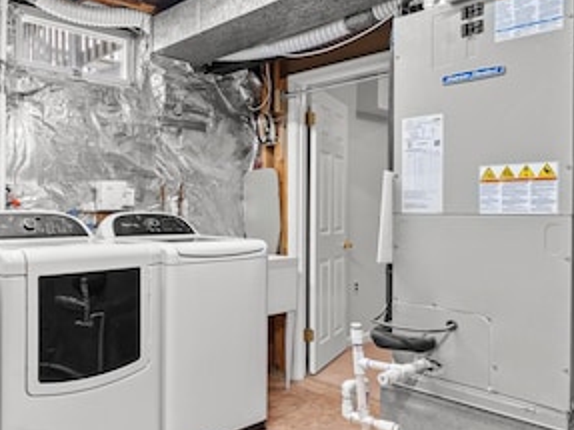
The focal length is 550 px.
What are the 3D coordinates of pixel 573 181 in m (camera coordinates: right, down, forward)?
(0.75, -0.10, 1.76)

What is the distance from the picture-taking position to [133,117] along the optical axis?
132 inches

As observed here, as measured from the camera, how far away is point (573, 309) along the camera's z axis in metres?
1.79

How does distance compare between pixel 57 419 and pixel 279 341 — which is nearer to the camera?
pixel 57 419

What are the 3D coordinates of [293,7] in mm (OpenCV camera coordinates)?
(2, -1061, 2879)

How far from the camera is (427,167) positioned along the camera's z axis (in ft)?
6.57

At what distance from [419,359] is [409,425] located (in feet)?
0.81

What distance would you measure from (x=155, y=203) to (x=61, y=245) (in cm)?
120

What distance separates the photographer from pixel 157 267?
253 cm

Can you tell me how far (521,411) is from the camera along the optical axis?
1.85m

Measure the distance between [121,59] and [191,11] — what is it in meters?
0.57

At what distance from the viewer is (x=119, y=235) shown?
2.72 m

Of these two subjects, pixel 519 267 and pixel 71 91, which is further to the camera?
pixel 71 91

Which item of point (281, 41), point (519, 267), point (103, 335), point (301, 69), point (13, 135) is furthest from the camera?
point (301, 69)

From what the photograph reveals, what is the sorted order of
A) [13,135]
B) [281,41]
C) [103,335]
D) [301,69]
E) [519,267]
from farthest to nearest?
[301,69]
[281,41]
[13,135]
[103,335]
[519,267]

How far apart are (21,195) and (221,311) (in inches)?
49.7

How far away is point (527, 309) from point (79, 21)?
2.65m

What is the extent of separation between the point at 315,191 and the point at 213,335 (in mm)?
1639

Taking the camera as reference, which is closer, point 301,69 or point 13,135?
point 13,135

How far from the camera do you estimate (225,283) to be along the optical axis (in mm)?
2841

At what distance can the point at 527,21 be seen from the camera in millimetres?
1830

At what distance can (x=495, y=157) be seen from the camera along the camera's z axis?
6.15 ft

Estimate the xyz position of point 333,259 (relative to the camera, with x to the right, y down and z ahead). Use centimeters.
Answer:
(30, 34, 447)
